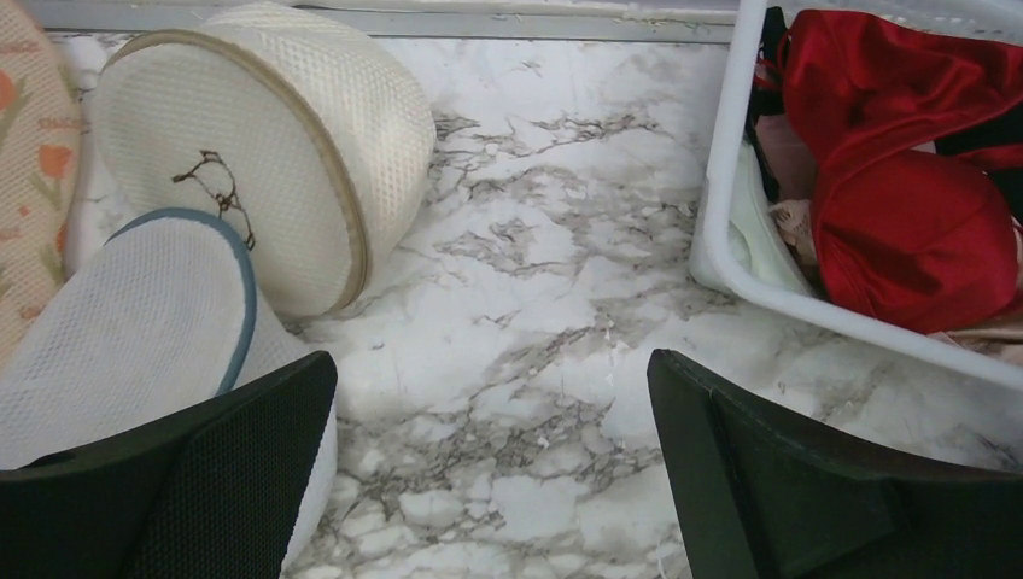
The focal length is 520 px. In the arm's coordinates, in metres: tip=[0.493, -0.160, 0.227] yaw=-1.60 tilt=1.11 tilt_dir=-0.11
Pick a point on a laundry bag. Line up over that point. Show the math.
Laundry bag: pixel (264, 129)
Spot straight below the gripper: (449, 394)
Offset right in the picture ≈ -0.099 m
Offset up in the picture ≈ 0.120 m
Picture right, in the arm's axes = (cos(yaw), sin(yaw)) = (cos(-1.60), sin(-1.60)) = (-0.029, -1.000)
Picture up, in the arm's axes = (-sin(yaw), cos(yaw)) = (1.000, -0.029)
Move = offset right × picture right + offset up × picture up = -0.099 × (-0.029, -1.000) + 0.120 × (1.000, -0.029) = (0.123, 0.096) m
New position = tip + move = (0.493, -0.160) + (0.123, 0.096) = (0.616, -0.064) m
Distance to move = √(0.123² + 0.096²) = 0.156 m
Lined up to begin with (within 0.02 m)? 0.156 ≥ 0.02, so no
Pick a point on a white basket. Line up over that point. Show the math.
White basket: pixel (989, 24)
Spot straight below the gripper: (449, 394)
Offset right in the picture ≈ 0.358 m
Offset up in the picture ≈ 0.246 m
Picture right, in the arm's axes = (cos(yaw), sin(yaw)) = (cos(-1.60), sin(-1.60)) = (-0.029, -1.000)
Picture up, in the arm's axes = (-sin(yaw), cos(yaw)) = (1.000, -0.029)
Move = offset right × picture right + offset up × picture up = 0.358 × (-0.029, -1.000) + 0.246 × (1.000, -0.029) = (0.236, -0.365) m
New position = tip + move = (0.493, -0.160) + (0.236, -0.365) = (0.729, -0.525) m
Distance to move = √(0.236² + (-0.365)²) = 0.435 m
Lined up to begin with (within 0.02 m)? 0.435 ≥ 0.02, so no
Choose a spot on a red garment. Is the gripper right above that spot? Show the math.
Red garment: pixel (889, 85)
Spot straight below the gripper: (449, 394)
Offset right in the picture ≈ 0.267 m
Offset up in the picture ≈ 0.188 m
Picture right, in the arm's axes = (cos(yaw), sin(yaw)) = (cos(-1.60), sin(-1.60)) = (-0.029, -1.000)
Picture up, in the arm's axes = (-sin(yaw), cos(yaw)) = (1.000, -0.029)
Move = offset right × picture right + offset up × picture up = 0.267 × (-0.029, -1.000) + 0.188 × (1.000, -0.029) = (0.180, -0.272) m
New position = tip + move = (0.493, -0.160) + (0.180, -0.272) = (0.673, -0.432) m
Distance to move = √(0.180² + (-0.272)²) = 0.326 m
Lined up (within 0.02 m)? 0.326 ≥ 0.02, so no
